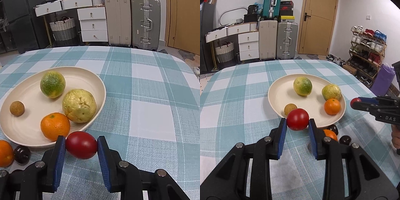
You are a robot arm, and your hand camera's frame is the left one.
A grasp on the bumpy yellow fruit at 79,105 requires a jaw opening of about 46 mm.
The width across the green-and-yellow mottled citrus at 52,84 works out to 46 mm.
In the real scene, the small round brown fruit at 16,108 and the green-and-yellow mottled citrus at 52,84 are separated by 78 mm, point to point.
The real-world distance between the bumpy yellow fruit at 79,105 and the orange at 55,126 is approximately 40 mm.
